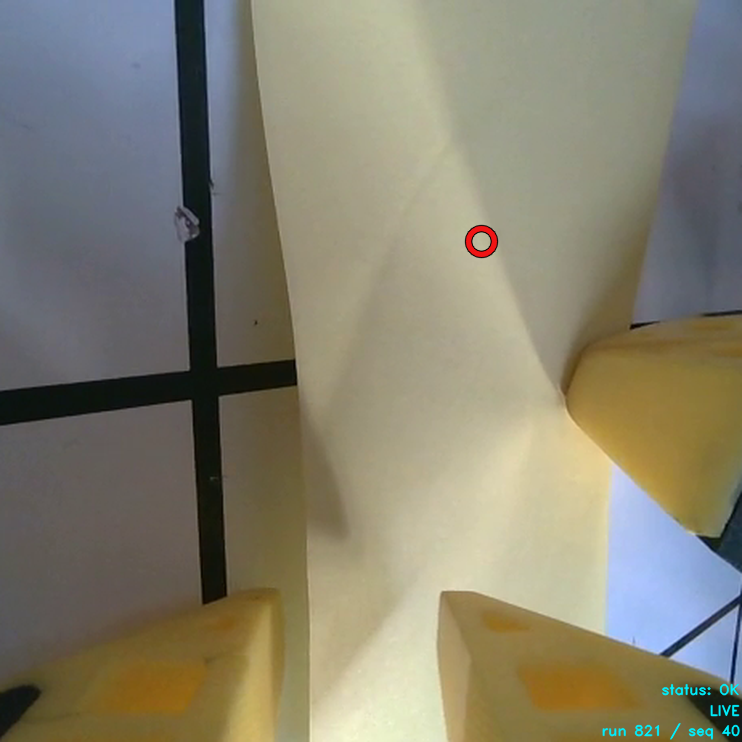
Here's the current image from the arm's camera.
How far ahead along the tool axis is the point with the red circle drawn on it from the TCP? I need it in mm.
45 millimetres
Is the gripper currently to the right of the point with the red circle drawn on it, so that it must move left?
no
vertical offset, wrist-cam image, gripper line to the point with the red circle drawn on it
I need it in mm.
45 millimetres up
